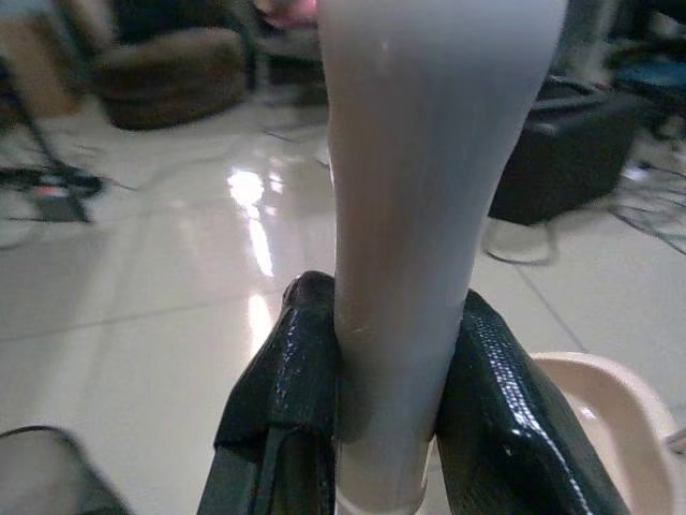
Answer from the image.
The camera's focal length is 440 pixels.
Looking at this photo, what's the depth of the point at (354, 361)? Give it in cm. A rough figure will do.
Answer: I'd say 7 cm.
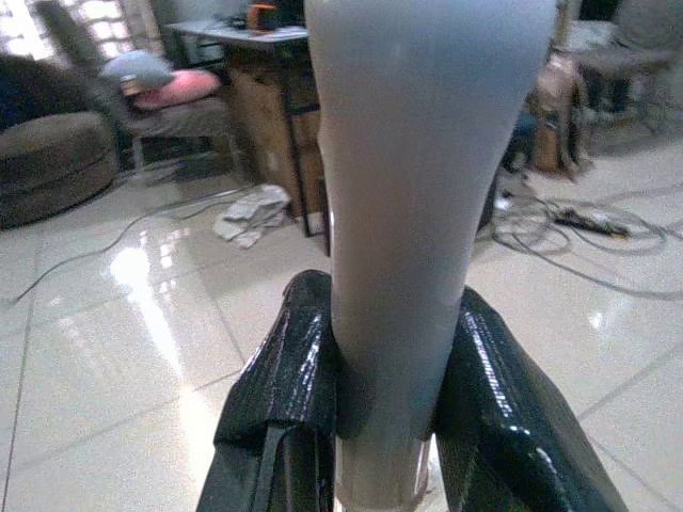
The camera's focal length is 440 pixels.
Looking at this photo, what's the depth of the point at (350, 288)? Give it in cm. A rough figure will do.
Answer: I'd say 6 cm.
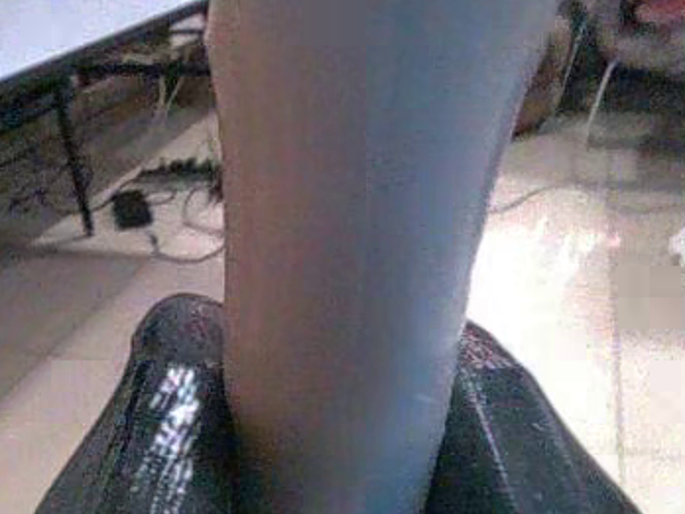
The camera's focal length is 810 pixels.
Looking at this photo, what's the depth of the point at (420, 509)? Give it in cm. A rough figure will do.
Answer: I'd say 7 cm.
